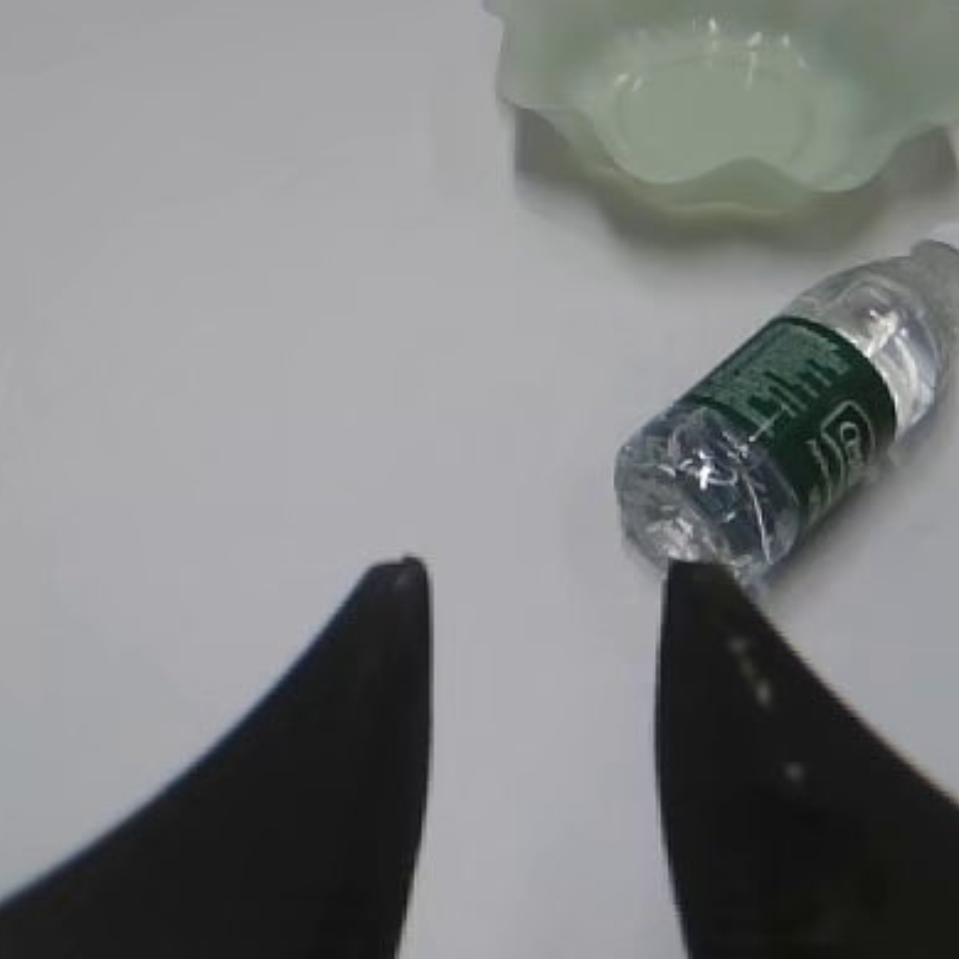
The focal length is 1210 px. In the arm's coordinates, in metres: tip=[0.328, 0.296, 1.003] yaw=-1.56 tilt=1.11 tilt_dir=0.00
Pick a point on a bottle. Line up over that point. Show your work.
Bottle: pixel (799, 412)
Going straight down, the gripper lands: below the image
Offset right in the image ≈ 0.088 m
Offset up in the image ≈ 0.176 m
Image right, in the arm's axes = (cos(yaw), sin(yaw)) = (cos(-1.56), sin(-1.56)) = (0.011, -1.000)
Image up, in the arm's axes = (-sin(yaw), cos(yaw)) = (1.000, 0.011)
Move = offset right × image right + offset up × image up = 0.088 × (0.011, -1.000) + 0.176 × (1.000, 0.011) = (0.177, -0.086) m
Target = tip + move = (0.328, 0.296) + (0.177, -0.086) = (0.505, 0.210) m
Distance to move = √(0.177² + (-0.086)²) = 0.197 m
Already lined up (within 0.02 m)? 0.197 ≥ 0.02, so no
